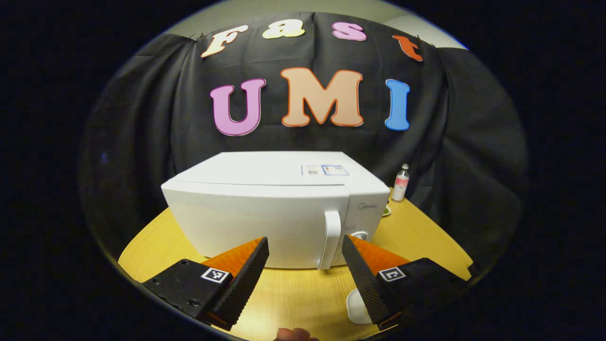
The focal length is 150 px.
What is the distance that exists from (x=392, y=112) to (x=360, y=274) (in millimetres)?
728

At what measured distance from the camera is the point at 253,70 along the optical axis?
529mm

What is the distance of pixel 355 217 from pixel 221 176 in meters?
0.23

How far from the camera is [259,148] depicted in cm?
64.8

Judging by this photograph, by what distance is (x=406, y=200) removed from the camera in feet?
1.91

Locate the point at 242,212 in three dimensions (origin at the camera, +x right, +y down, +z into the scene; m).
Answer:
(-0.088, 0.066, 0.202)

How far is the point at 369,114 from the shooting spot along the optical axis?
57.4 cm

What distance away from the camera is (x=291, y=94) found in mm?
560

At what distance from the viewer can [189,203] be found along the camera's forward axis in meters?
0.19

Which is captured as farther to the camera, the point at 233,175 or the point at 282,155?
the point at 282,155

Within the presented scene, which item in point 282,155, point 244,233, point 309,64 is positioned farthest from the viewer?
point 309,64

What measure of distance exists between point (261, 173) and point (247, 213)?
0.09 meters

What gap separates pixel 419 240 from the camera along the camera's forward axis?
12.94 inches

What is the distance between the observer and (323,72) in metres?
0.52

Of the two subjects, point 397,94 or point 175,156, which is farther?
point 175,156

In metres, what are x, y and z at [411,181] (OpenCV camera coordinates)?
(0.609, 0.052, 0.685)

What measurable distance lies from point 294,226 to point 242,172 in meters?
0.14

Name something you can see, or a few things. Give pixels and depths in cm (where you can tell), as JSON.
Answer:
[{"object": "white vertical door handle", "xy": [330, 239], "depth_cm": 18.9}, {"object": "small bottle", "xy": [400, 182], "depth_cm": 53.3}, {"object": "round control knob", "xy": [360, 235]}, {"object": "white microwave oven", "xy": [265, 208], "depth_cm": 20.0}, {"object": "wooden table", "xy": [151, 241]}, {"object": "white dish", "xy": [355, 308]}]
